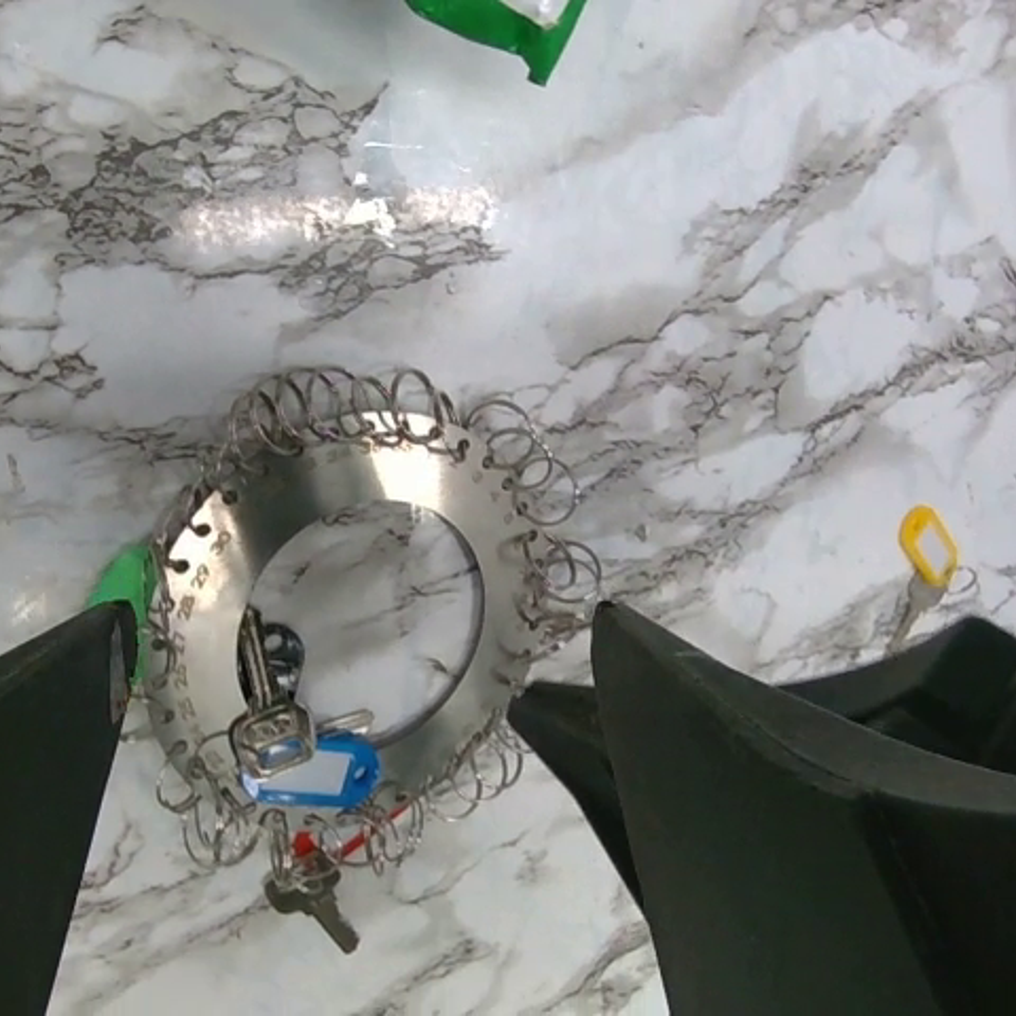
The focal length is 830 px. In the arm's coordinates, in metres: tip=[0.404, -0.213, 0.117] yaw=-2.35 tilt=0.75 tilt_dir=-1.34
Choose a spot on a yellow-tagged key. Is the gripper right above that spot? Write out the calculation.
Yellow-tagged key: pixel (928, 545)
Where the gripper would land: (219, 506)
Error right in the picture ~ 0.331 m
Error up in the picture ~ -0.054 m
Picture right, in the arm's axes = (cos(yaw), sin(yaw)) = (cos(-2.35), sin(-2.35)) = (-0.703, -0.711)
Picture up, in the arm's axes = (-sin(yaw), cos(yaw)) = (0.711, -0.703)
Move = error right * picture right + error up * picture up = 0.331 * (-0.703, -0.711) + (-0.054) * (0.711, -0.703) = (-0.271, -0.197) m
Goal = tip + move = (0.404, -0.213) + (-0.271, -0.197) = (0.133, -0.410) m
Distance to move = sqrt((-0.271)**2 + (-0.197)**2) = 0.335 m
Lined up (within 0.02 m)? 0.335 >= 0.02, so no
